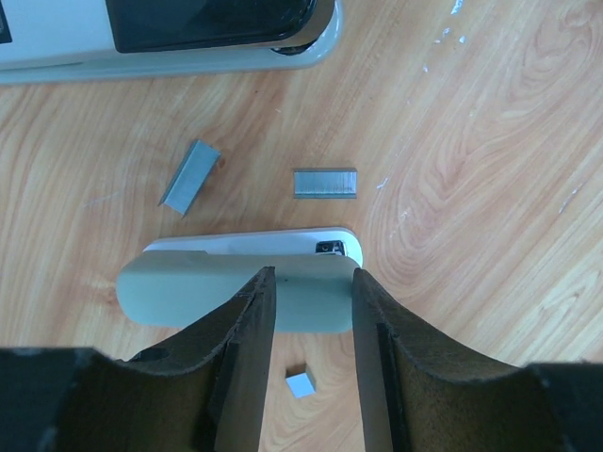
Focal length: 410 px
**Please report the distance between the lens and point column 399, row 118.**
approx. 178 mm

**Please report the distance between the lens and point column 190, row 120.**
approx. 183 mm

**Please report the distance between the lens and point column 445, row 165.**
approx. 184 mm

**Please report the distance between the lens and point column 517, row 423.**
approx. 35 mm

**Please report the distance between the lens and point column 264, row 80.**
approx. 176 mm

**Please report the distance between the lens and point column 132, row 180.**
approx. 194 mm

